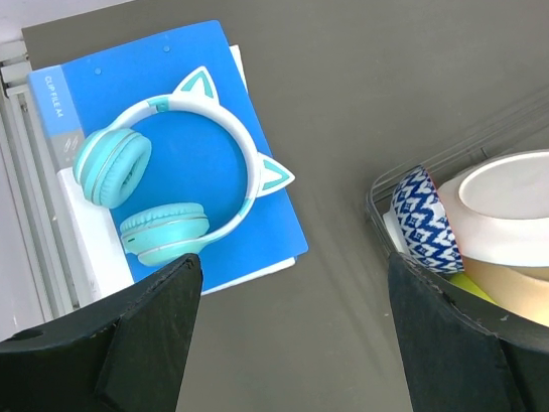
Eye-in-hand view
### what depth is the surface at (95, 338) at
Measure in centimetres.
7.4 cm

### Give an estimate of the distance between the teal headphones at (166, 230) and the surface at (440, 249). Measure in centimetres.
26.2 cm

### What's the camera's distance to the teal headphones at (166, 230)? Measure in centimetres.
39.1 cm

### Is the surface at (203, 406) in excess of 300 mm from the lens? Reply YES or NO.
YES

